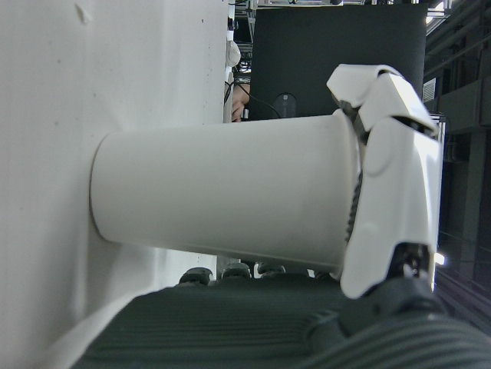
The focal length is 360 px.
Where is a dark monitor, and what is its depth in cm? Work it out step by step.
Position in the image: (301, 42)
Edges: (252, 62), (423, 59)
Size in the image = √((423 - 252)² + (62 - 59)²) = 171 px
Actual size ≈ 31.1 cm
Distance from the camera = focal length · actual size / size in the image = 360 · 31.1 / 171 = 65.5 cm
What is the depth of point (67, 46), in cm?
12.8
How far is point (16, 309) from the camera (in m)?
0.110
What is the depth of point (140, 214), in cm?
14.1
